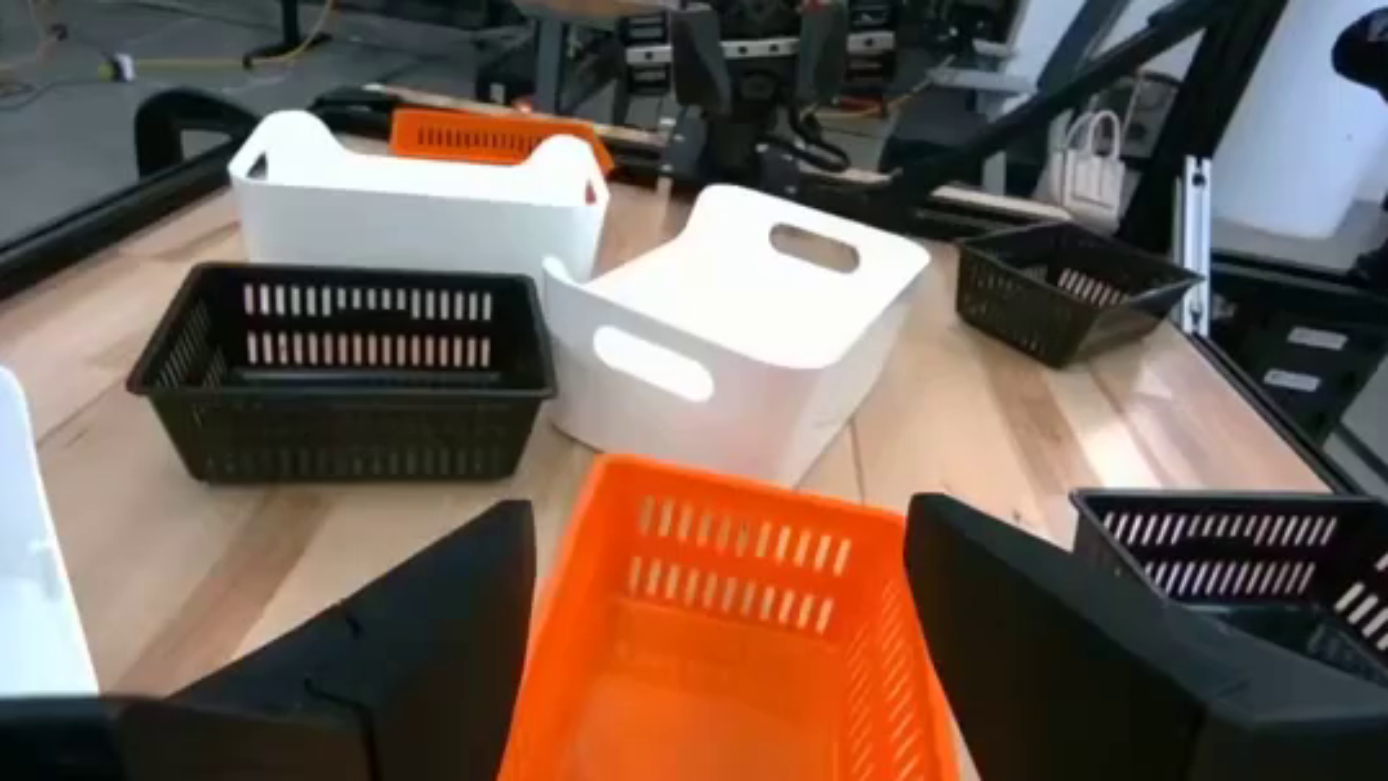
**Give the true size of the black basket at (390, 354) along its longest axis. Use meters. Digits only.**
0.159

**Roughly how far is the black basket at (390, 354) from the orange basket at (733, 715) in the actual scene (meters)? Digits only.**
0.238

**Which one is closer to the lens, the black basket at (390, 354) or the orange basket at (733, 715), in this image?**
orange basket

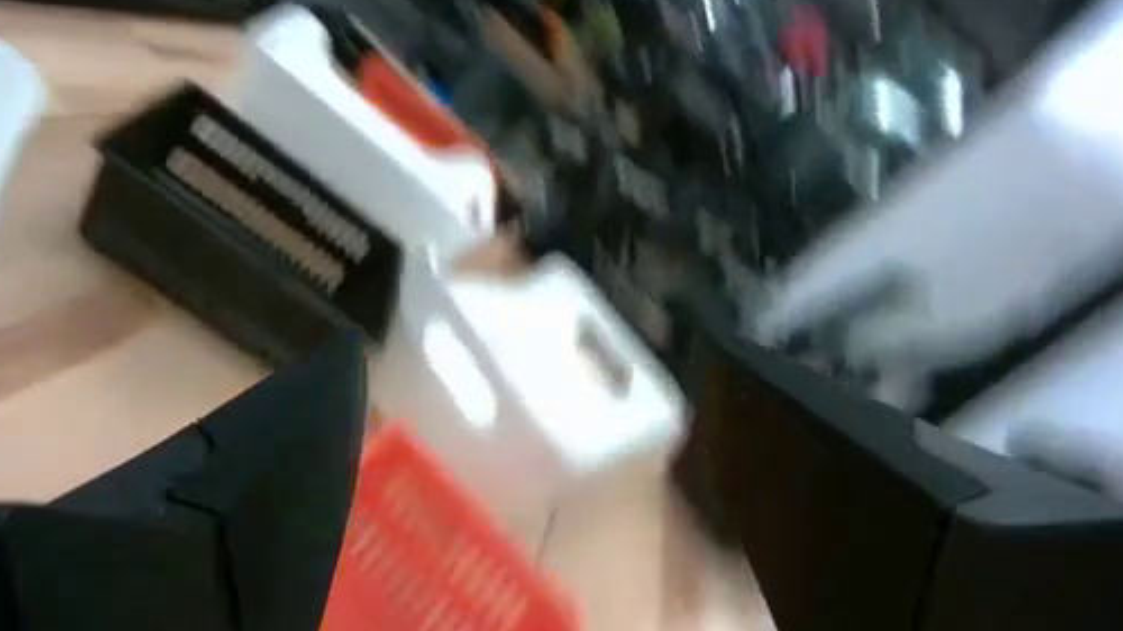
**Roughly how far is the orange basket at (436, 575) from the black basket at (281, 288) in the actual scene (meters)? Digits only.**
0.139

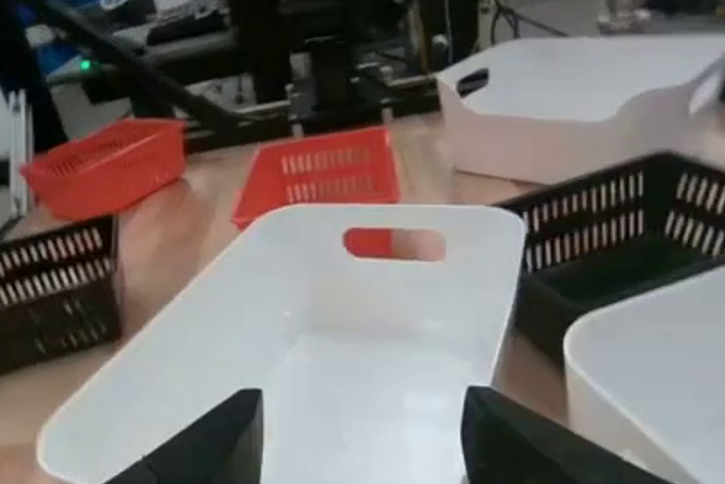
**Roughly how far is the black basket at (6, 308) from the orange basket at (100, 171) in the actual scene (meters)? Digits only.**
0.228

